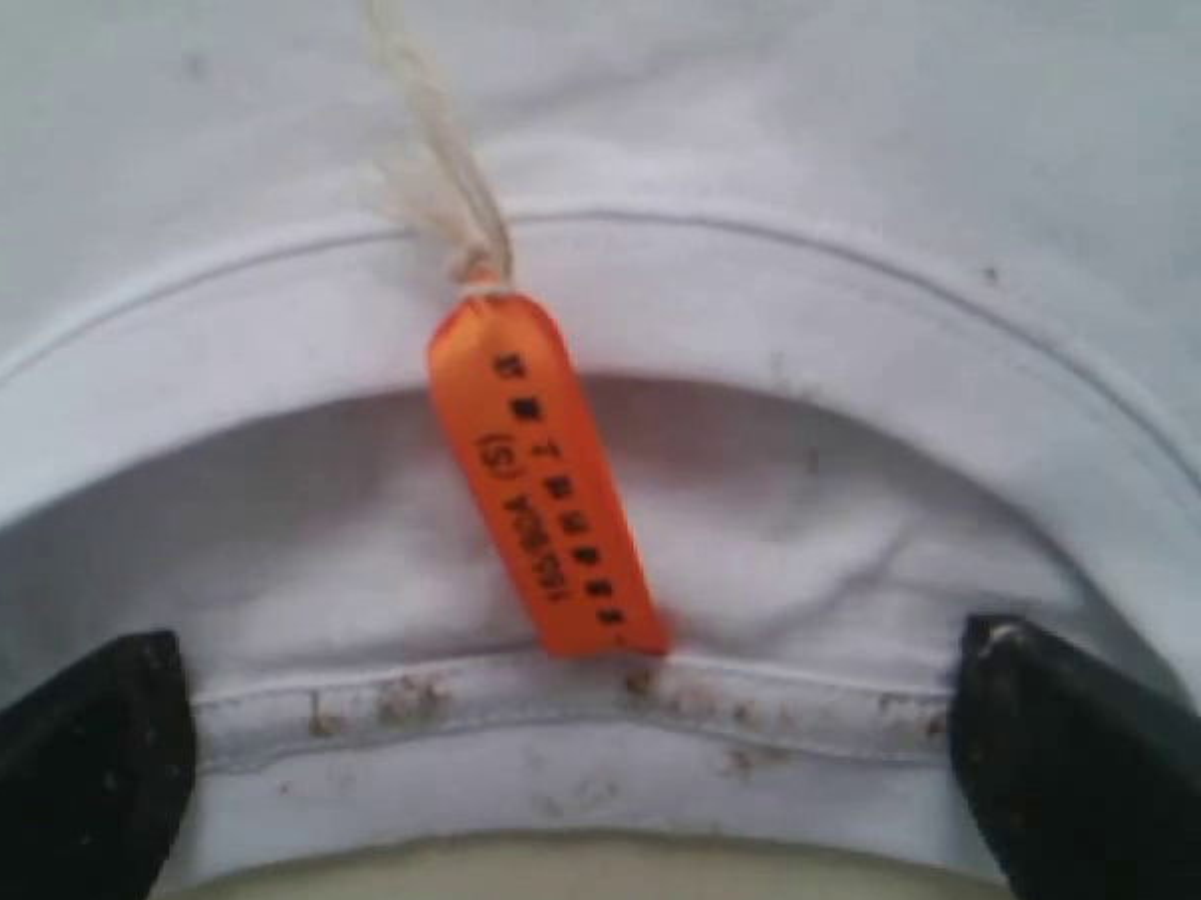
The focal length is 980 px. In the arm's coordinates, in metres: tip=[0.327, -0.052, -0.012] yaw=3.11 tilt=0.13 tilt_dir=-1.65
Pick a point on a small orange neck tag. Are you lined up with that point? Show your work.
Small orange neck tag: pixel (534, 478)
Spot straight below the gripper: (572, 682)
Gap right in the picture ≈ -0.005 m
Gap up in the picture ≈ 0.031 m
Picture right, in the arm's axes = (cos(yaw), sin(yaw)) = (cos(3.11), sin(3.11)) = (-1.000, 0.032)
Picture up, in the arm's axes = (-sin(yaw), cos(yaw)) = (-0.032, -1.000)
Move = gap right × picture right + gap up × picture up = -0.005 × (-1.000, 0.032) + 0.031 × (-0.032, -1.000) = (0.004, -0.031) m
Goal = tip + move = (0.327, -0.052) + (0.004, -0.031) = (0.331, -0.083) m
Length of the move = √(0.004² + (-0.031)²) = 0.031 m
Lined up (within 0.02 m)? 0.031 ≥ 0.02, so no
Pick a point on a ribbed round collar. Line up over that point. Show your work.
Ribbed round collar: pixel (825, 301)
Spot straight below the gripper: (572, 682)
Gap right in the picture ≈ 0.029 m
Gap up in the picture ≈ 0.048 m
Picture right, in the arm's axes = (cos(yaw), sin(yaw)) = (cos(3.11), sin(3.11)) = (-1.000, 0.032)
Picture up, in the arm's axes = (-sin(yaw), cos(yaw)) = (-0.032, -1.000)
Move = gap right × picture right + gap up × picture up = 0.029 × (-1.000, 0.032) + 0.048 × (-0.032, -1.000) = (-0.031, -0.047) m
Goal = tip + move = (0.327, -0.052) + (-0.031, -0.047) = (0.296, -0.099) m
Length of the move = √((-0.031)² + (-0.047)²) = 0.056 m
Already lined up (within 0.02 m)? 0.056 ≥ 0.02, so no
